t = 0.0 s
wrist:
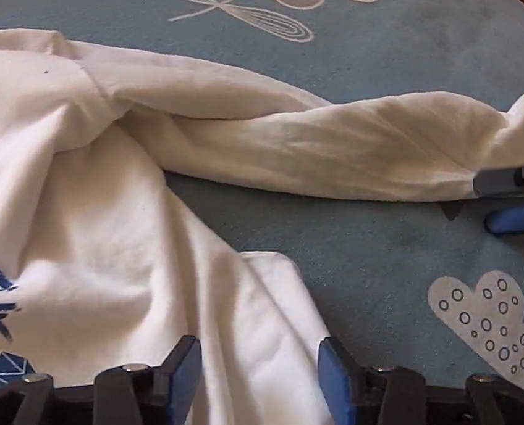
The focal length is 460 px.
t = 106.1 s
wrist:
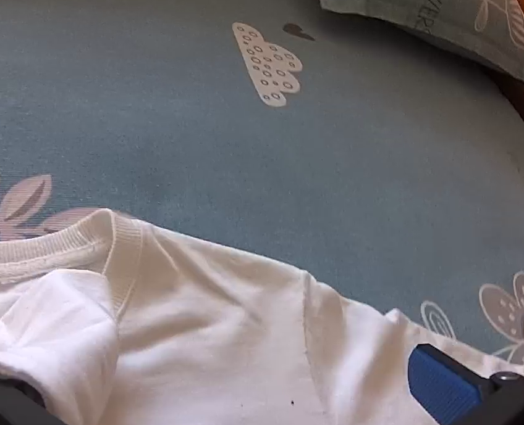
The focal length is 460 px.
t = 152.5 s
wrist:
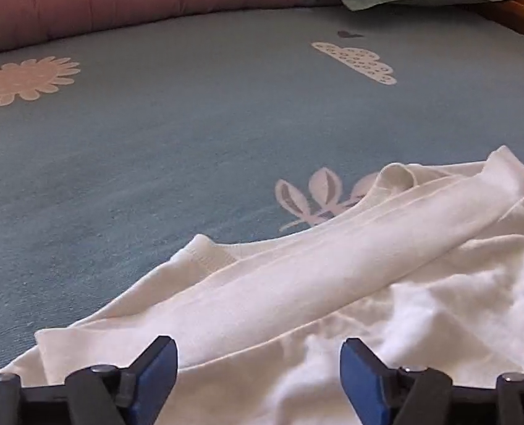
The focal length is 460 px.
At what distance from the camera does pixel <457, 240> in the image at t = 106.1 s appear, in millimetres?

390mm

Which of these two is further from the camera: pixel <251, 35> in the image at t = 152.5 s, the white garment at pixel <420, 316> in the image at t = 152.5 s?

pixel <251, 35> in the image at t = 152.5 s

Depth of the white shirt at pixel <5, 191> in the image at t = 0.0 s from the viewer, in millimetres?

174mm

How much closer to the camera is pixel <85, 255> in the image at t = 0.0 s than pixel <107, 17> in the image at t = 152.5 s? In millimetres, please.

416mm

